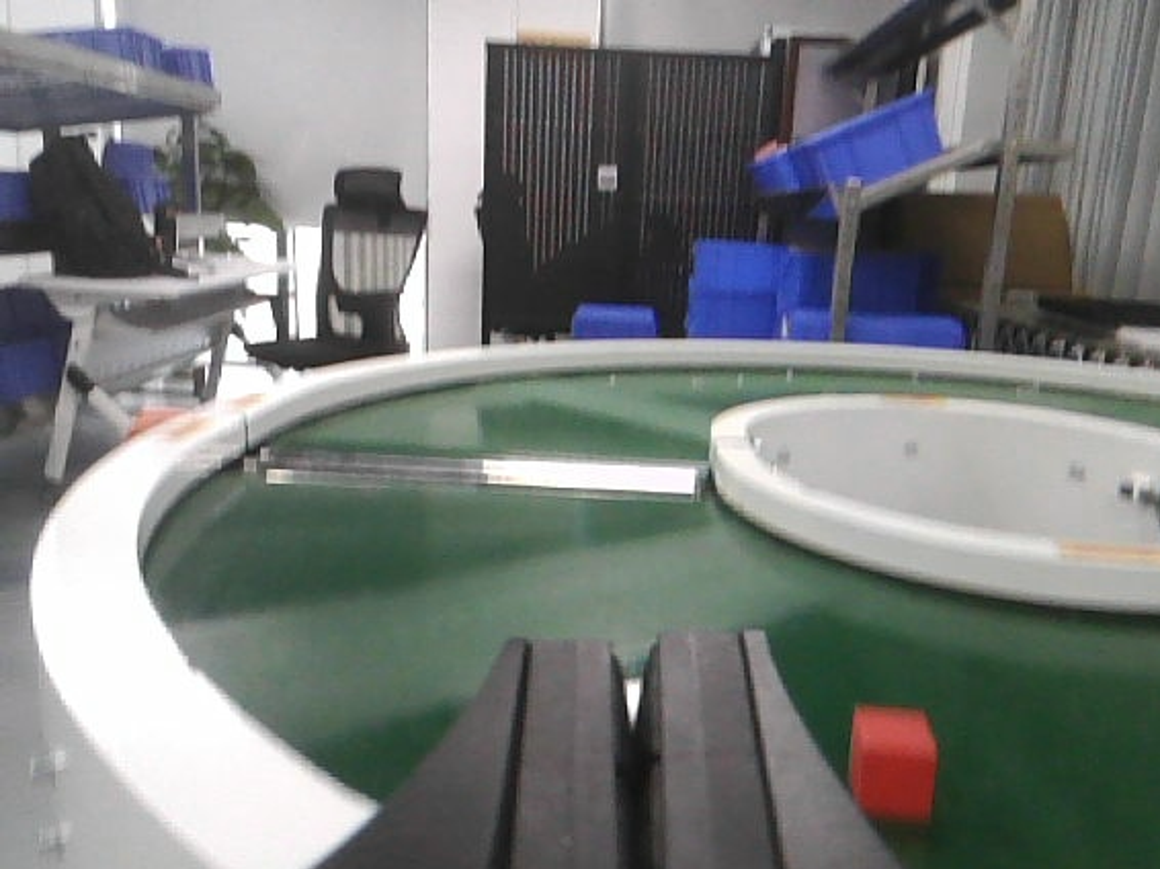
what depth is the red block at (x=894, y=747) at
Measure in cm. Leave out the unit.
48.4
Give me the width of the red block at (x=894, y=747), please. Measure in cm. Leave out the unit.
4.0
